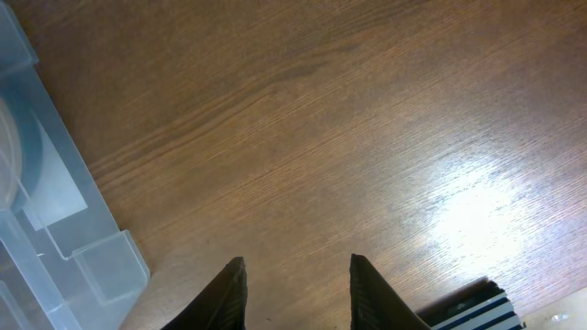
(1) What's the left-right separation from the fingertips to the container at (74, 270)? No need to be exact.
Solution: 0.26 meters left
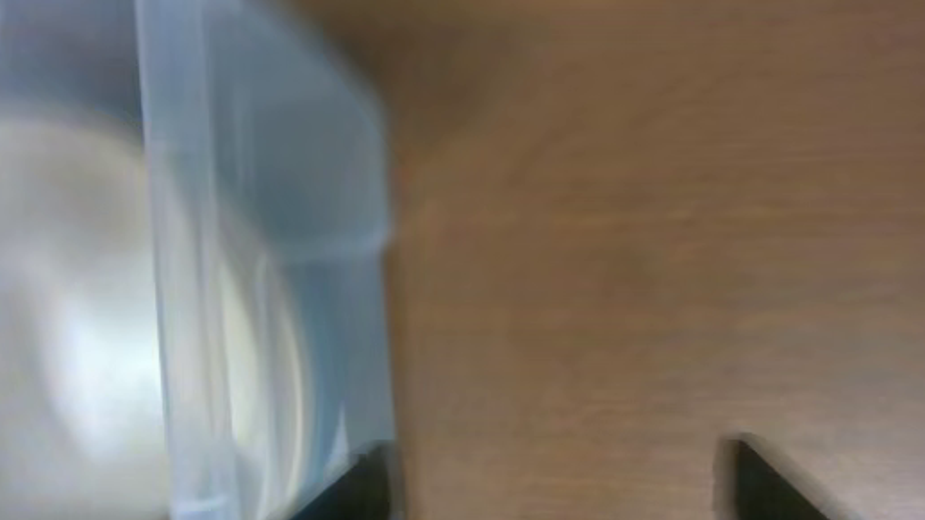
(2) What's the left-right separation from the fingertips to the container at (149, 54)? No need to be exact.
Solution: 0.08 meters left
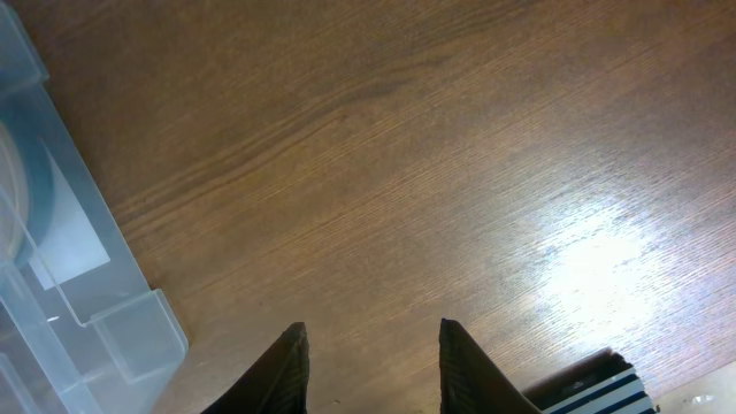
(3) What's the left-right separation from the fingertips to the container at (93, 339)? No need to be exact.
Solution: 0.26 meters left
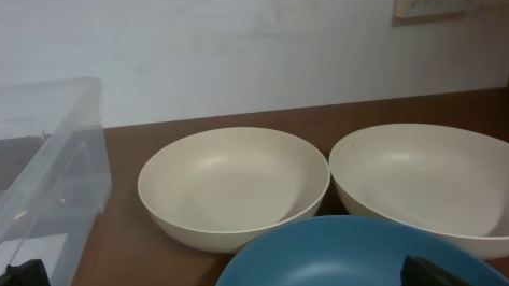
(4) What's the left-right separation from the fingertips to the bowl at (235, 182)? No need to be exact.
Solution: 0.02 meters right
